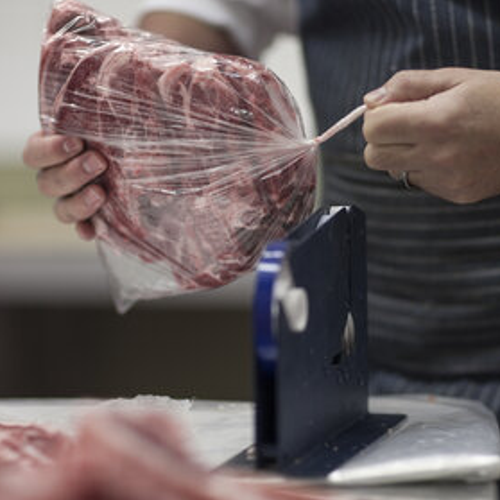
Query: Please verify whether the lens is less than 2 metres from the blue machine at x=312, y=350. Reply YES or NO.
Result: YES
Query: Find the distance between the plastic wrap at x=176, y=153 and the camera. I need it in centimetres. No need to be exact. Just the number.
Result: 130
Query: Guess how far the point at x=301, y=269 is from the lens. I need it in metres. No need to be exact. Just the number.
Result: 1.15
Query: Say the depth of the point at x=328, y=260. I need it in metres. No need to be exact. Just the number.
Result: 1.20
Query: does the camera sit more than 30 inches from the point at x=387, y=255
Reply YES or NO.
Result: YES
